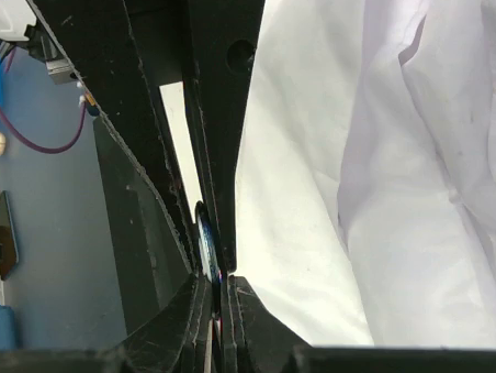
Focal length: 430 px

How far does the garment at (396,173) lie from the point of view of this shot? Approx. 28.9 cm
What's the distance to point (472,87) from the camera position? Approx. 24.2 cm
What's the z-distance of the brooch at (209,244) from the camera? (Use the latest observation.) Approx. 14.7 cm
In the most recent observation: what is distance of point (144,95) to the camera Approx. 11.7 cm
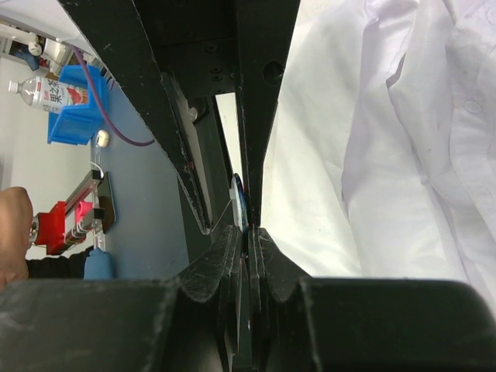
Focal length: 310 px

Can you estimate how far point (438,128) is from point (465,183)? Approx. 5.2 cm
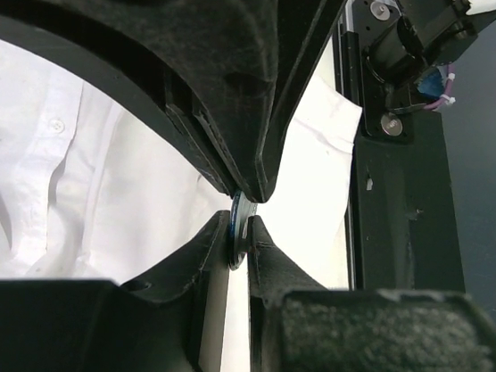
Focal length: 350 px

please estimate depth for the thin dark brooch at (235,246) Approx. 10.3 cm
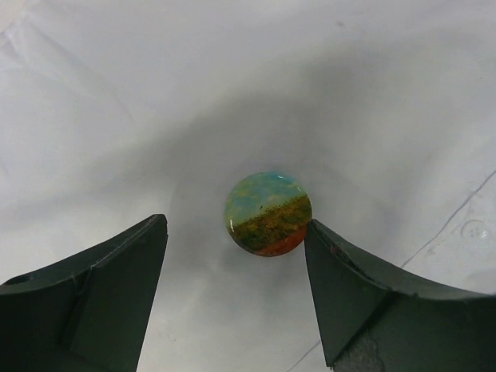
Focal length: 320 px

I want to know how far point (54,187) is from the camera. Approx. 15.8 cm
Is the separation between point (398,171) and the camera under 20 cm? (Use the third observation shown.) Nope
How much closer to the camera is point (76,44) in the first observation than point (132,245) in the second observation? 59.8 cm
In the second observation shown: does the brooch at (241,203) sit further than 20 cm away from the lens Nope
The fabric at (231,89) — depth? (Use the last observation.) Approx. 14.2 cm
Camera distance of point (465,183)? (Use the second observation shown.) Approx. 24.6 cm
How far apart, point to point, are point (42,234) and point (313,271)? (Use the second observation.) Approx. 100.7 cm
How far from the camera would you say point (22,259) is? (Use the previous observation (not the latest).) Approx. 25.8 cm
